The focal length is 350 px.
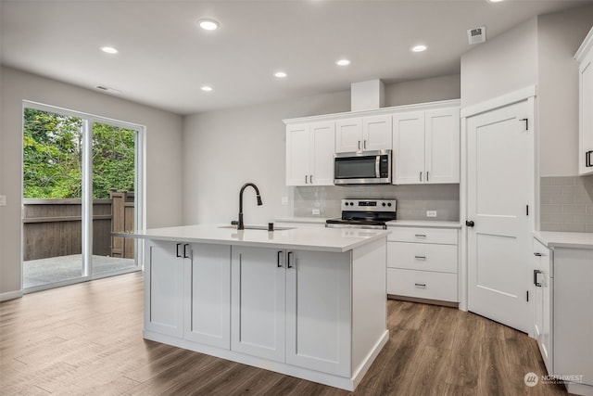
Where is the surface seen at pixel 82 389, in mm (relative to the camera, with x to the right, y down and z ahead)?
(-1266, 1126, 2090)

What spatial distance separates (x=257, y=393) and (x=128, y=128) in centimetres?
479

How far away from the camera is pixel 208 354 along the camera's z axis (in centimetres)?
254

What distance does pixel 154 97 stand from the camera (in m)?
5.24

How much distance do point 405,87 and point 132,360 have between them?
13.8ft

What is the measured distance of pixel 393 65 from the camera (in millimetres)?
4020

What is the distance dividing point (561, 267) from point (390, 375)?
1.21 meters

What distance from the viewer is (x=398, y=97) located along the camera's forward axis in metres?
4.66

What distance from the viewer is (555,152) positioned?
9.28 feet

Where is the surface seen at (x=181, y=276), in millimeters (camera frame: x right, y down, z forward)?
(-860, 587, 2639)

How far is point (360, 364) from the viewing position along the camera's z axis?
7.33ft

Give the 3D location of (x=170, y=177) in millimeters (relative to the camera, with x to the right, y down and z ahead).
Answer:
(-2194, -356, 6188)

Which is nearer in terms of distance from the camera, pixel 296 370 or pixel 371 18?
pixel 296 370

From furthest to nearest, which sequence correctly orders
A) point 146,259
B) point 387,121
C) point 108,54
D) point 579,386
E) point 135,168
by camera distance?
point 135,168 → point 387,121 → point 108,54 → point 146,259 → point 579,386

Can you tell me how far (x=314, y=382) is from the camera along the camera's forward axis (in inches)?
85.0

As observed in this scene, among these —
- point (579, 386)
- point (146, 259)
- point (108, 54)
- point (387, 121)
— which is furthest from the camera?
point (387, 121)

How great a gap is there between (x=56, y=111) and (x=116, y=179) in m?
1.20

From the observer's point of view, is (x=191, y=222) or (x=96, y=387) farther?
(x=191, y=222)

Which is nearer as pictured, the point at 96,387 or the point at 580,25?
the point at 96,387

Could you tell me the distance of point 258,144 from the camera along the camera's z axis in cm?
572

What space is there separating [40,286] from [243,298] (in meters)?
3.44

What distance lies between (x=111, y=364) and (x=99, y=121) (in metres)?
3.83

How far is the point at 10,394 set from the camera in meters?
2.03
